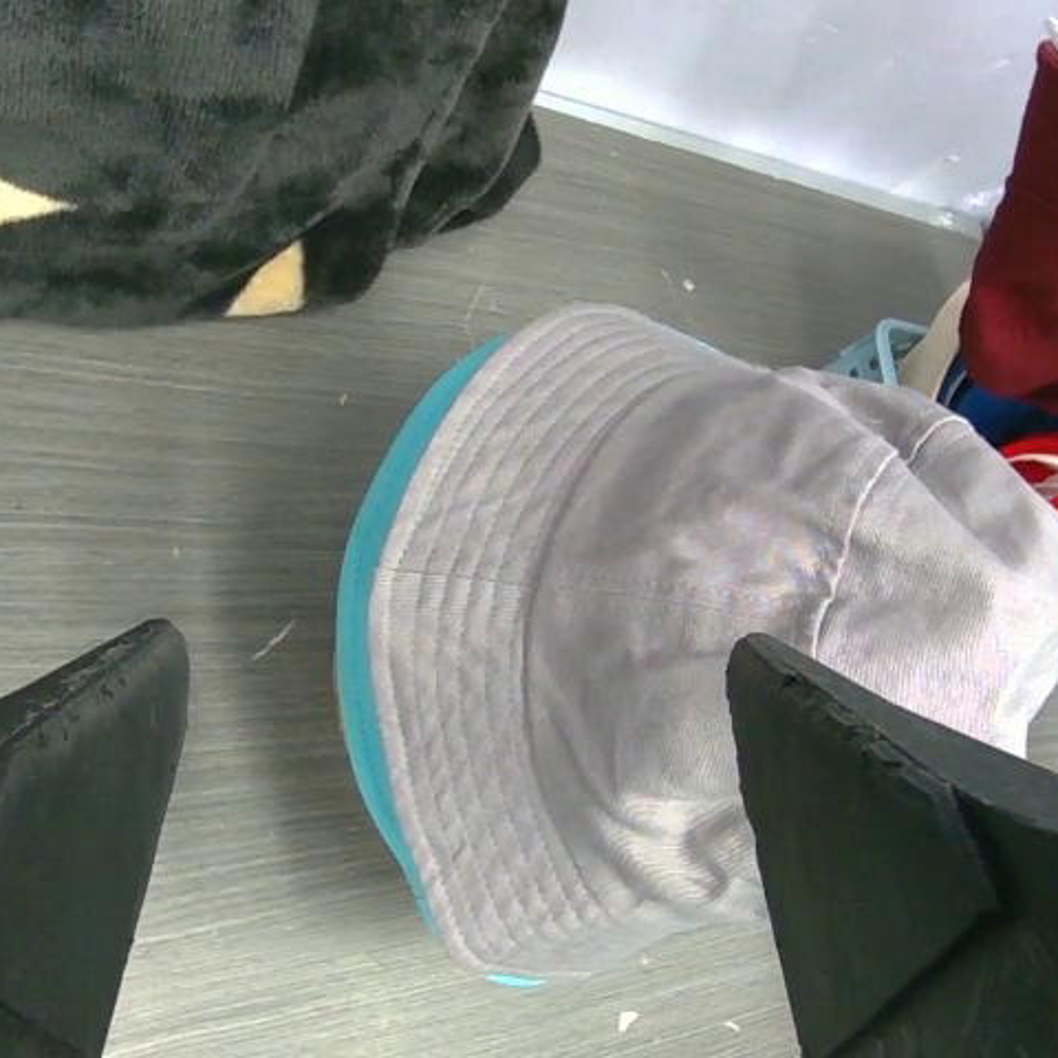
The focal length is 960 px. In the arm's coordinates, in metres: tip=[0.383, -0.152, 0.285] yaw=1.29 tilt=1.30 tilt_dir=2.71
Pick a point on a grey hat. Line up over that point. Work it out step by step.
Grey hat: pixel (644, 497)
Where the gripper would land: (134, 810)
Error right in the image: about 0.085 m
Error up in the image: about 0.065 m
Image right, in the arm's axes = (cos(yaw), sin(yaw)) = (cos(1.29), sin(1.29)) = (0.277, 0.961)
Image up, in the arm's axes = (-sin(yaw), cos(yaw)) = (-0.961, 0.277)
Move = error right * image right + error up * image up = 0.085 * (0.277, 0.961) + 0.065 * (-0.961, 0.277) = (-0.039, 0.100) m
New position = tip + move = (0.383, -0.152) + (-0.039, 0.100) = (0.344, -0.052) m
Distance to move = sqrt((-0.039)^2 + 0.100^2) = 0.107 m
Already lined up (within 0.02 m)? 0.107 >= 0.02, so no
